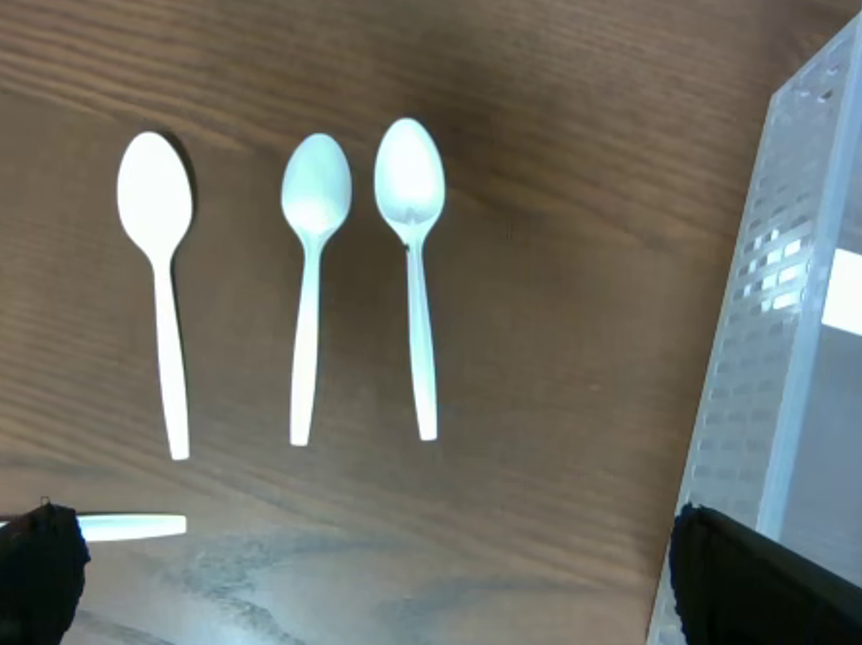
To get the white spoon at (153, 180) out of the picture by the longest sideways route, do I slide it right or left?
right

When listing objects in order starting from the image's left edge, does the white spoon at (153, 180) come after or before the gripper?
before

